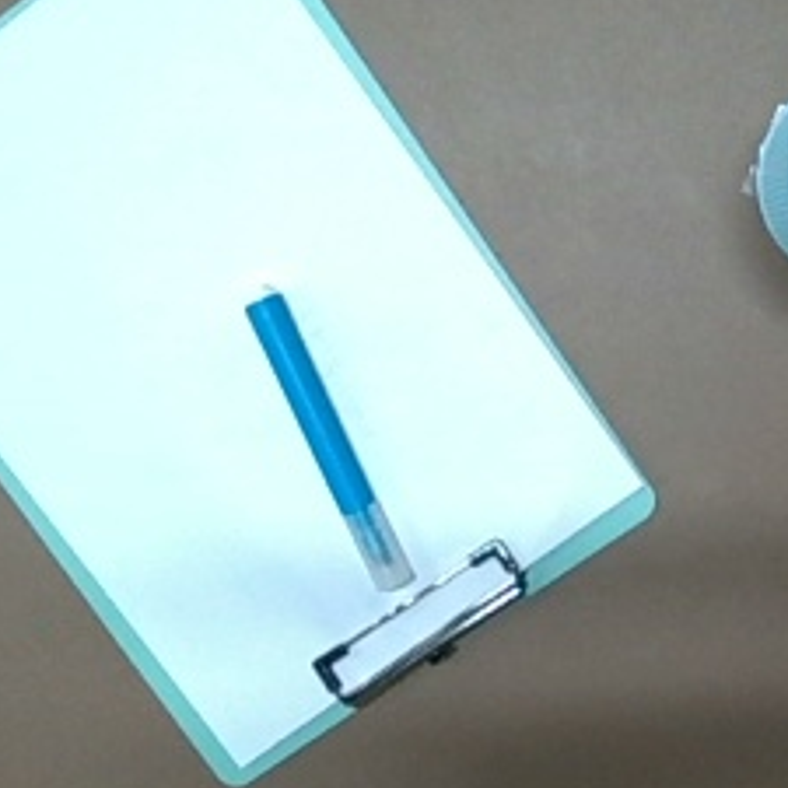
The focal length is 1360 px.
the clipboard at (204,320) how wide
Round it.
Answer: Around 31 cm
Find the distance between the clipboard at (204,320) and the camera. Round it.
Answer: Around 55 cm
